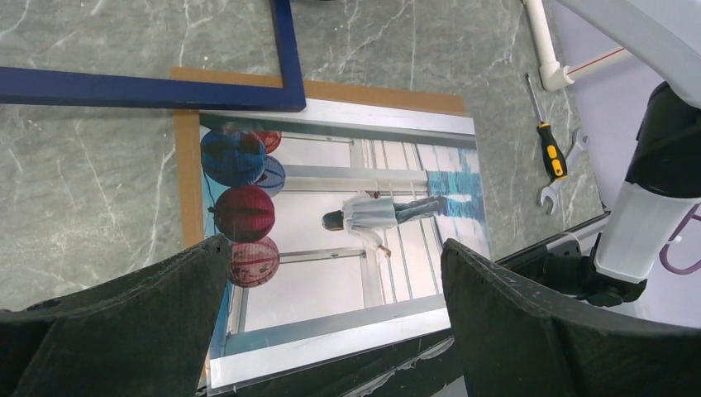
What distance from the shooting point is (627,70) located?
678 mm

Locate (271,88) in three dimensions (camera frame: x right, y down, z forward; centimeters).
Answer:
(-8.6, -12.3, 39.2)

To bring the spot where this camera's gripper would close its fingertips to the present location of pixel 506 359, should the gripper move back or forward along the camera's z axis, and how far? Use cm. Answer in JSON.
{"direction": "back", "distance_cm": 6.3}

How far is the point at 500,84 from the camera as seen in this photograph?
0.605m

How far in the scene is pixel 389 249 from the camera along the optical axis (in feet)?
1.489

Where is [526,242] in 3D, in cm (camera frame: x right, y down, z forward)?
(29.0, 6.9, 58.4)

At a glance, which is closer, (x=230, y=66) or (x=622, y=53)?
(x=230, y=66)

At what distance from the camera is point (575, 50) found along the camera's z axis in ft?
2.453

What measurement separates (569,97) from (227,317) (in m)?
0.736

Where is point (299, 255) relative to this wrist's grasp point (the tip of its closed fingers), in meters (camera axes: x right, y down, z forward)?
(-0.049, 0.043, 0.244)

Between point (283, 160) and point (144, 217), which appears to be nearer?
point (144, 217)

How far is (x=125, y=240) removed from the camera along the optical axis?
0.319 meters

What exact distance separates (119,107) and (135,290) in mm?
312

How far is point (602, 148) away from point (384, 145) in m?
0.553

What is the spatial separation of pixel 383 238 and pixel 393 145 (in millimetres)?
125

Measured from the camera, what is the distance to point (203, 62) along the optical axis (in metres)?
0.369

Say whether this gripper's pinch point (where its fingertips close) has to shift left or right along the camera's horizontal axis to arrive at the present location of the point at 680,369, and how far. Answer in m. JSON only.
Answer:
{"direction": "right", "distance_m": 0.048}

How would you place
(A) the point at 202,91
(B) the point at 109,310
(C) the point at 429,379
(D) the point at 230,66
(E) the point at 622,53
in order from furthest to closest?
(E) the point at 622,53
(C) the point at 429,379
(D) the point at 230,66
(A) the point at 202,91
(B) the point at 109,310

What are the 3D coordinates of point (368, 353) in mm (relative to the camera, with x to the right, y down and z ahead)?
(22, 180, 419)

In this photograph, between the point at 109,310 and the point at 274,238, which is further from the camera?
the point at 274,238

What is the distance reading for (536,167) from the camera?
24.58 inches

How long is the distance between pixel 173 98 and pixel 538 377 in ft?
1.192

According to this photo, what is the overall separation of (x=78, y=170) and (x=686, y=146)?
0.504 m

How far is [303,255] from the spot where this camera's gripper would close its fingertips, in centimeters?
25.5

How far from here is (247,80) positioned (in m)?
0.386

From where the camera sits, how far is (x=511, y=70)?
2.052 feet

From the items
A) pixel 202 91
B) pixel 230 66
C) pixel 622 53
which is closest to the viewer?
pixel 202 91
